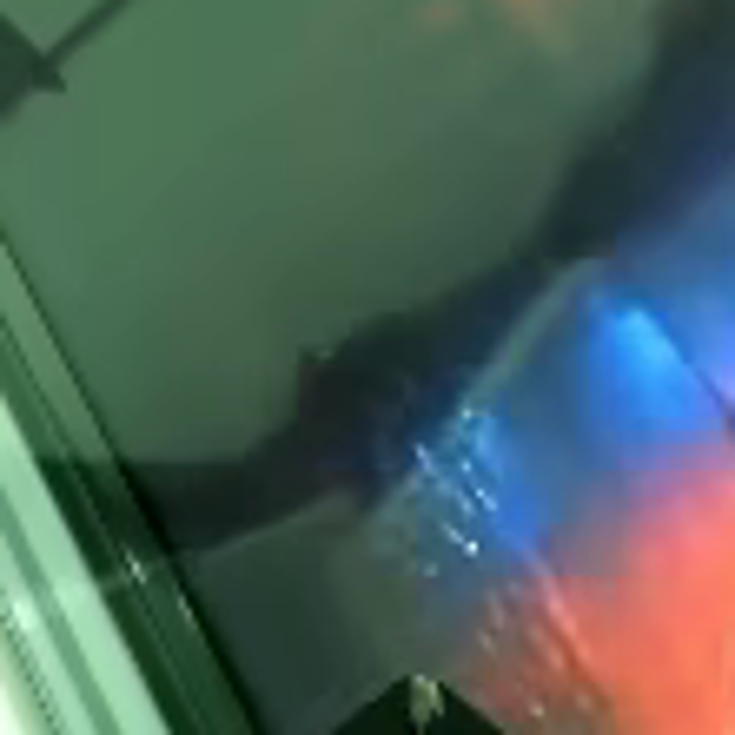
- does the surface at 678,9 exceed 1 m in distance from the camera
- No.
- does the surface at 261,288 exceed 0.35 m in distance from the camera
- Yes.
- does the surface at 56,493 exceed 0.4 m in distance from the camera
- Yes.
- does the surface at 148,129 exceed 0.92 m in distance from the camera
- No.
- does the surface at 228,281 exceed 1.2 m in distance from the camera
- No.
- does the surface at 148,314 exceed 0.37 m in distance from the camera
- Yes.
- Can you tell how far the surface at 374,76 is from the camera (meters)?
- 0.531 m.
